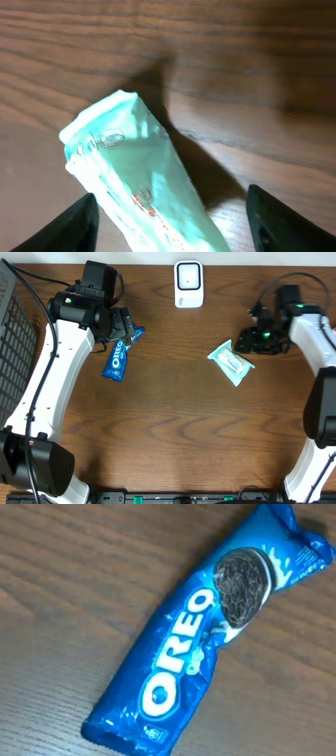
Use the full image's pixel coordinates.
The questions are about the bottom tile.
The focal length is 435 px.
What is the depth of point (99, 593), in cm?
29.2
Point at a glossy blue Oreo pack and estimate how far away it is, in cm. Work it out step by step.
Location: (202, 633)
Opposite edges: (110, 749), (296, 523)
Span in the image = √((296 − 110)² + (749 − 523)²) = 293 px
Real span ≈ 18.6 cm
Depth = focal length × real span / span in the image = 435 × 18.6 / 293 = 27.6 cm
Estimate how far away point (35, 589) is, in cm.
29.1
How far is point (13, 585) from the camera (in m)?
0.29
